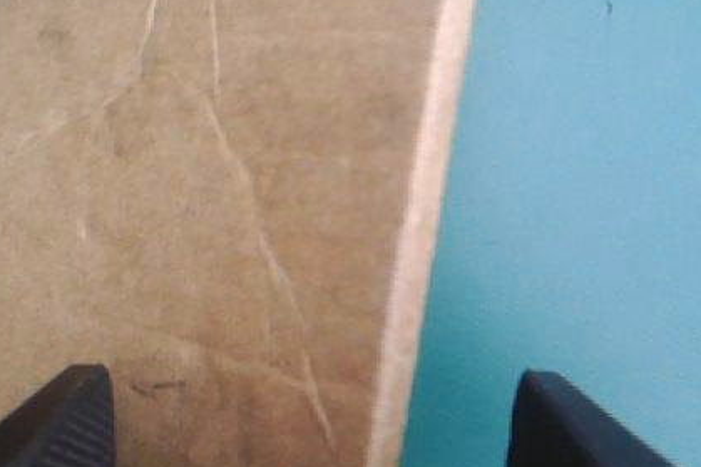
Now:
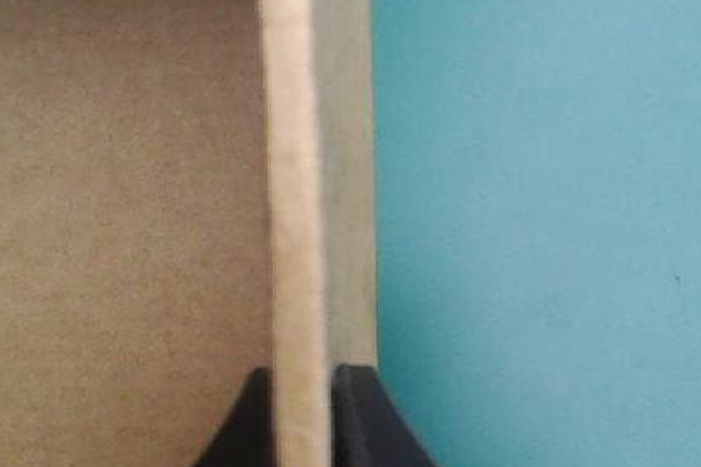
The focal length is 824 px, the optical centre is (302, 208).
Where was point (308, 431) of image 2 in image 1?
moved
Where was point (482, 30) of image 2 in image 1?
out of view
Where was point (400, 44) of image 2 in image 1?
out of view
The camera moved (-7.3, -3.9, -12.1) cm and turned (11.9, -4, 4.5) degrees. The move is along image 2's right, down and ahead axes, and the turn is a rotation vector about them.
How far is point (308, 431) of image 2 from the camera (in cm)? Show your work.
In image 1: it moved, so can't triangulate
Depth by eye ≈ 9.0 cm
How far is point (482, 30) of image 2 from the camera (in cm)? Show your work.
In image 1: out of view, so can't triangulate
Depth by eye ≈ 38.9 cm
